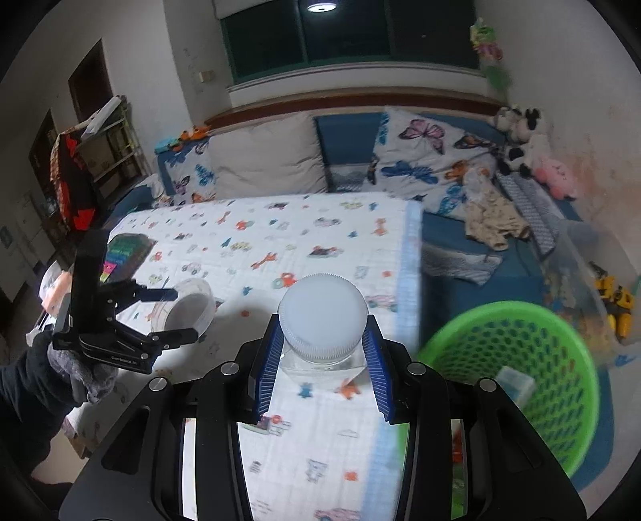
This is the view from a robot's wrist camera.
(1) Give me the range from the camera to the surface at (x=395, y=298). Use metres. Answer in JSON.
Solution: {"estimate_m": 0.358}
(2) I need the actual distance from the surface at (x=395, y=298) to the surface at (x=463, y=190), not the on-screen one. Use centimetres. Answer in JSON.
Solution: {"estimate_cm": 85.7}
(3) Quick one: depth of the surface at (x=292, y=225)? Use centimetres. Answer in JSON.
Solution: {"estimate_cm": 53.2}
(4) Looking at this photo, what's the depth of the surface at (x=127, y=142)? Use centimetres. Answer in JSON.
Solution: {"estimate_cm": 152.5}
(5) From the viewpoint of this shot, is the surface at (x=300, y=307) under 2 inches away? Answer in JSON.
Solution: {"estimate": false}
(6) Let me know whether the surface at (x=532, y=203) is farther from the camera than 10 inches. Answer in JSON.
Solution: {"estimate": true}
